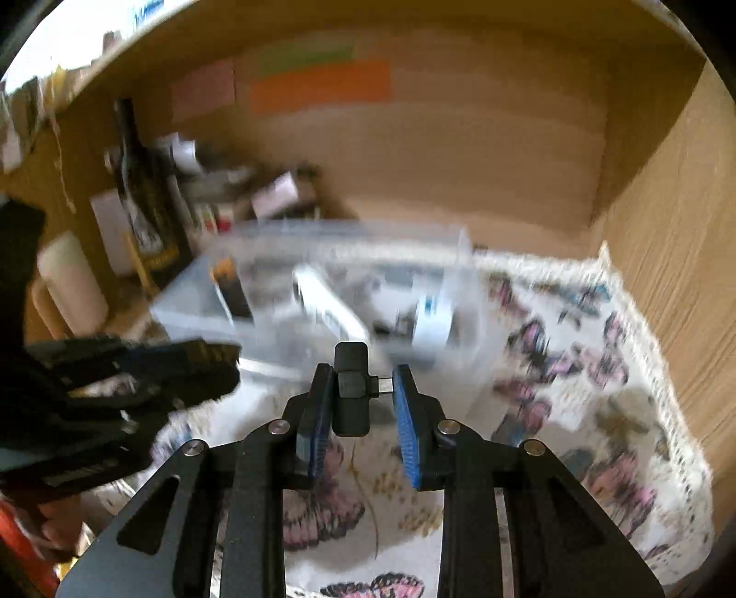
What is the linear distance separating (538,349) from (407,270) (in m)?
0.174

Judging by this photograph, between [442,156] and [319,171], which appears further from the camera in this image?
[319,171]

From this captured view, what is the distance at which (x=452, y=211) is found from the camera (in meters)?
0.378

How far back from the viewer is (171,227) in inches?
12.12

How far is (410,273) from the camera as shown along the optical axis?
331mm

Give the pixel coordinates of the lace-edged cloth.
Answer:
(644, 368)

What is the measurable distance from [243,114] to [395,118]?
23.4 cm

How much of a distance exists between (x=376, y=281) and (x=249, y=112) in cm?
32.6

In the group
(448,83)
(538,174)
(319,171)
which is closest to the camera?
(448,83)

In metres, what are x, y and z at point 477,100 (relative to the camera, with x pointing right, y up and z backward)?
(0.149, 0.260, -0.270)

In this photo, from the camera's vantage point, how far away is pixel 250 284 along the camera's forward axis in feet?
1.093

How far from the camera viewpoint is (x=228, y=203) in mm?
329

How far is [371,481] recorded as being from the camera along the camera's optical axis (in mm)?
157

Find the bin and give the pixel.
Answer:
(465, 276)

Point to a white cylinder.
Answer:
[71,281]

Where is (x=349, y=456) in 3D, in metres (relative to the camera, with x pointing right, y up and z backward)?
(-0.007, -0.101, -0.172)

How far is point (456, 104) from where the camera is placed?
0.922 feet

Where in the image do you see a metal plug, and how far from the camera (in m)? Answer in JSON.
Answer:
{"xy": [352, 391], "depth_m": 0.113}

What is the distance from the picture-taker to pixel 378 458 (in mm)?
169

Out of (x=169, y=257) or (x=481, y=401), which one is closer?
(x=481, y=401)

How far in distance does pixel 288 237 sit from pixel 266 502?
292 mm
